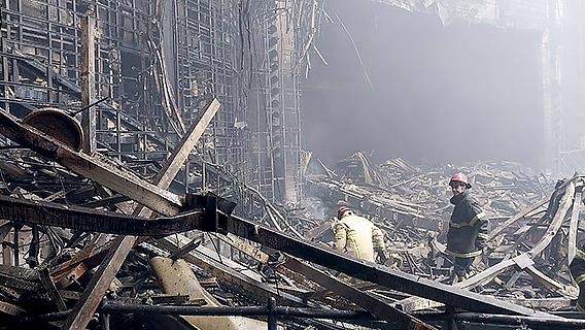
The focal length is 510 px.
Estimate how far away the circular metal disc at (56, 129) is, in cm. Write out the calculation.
Edges: (24, 116), (82, 146)
Physical span ≈ 30.8 cm
Span in the image = √((82 - 24)² + (146 - 116)²) = 65 px
Distance = focal length × physical span / span in the image = 510 × 30.8 / 65 = 241.7 cm
